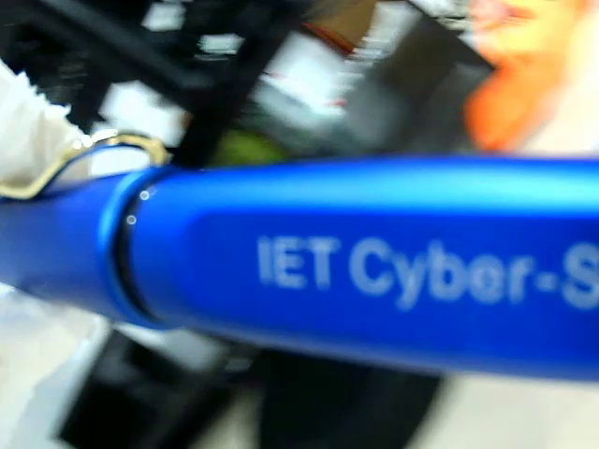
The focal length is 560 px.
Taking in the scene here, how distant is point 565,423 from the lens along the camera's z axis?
0.458ft

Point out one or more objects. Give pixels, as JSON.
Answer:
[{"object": "blue pen", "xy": [374, 272]}, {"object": "shiny metal clip", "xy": [71, 156]}]
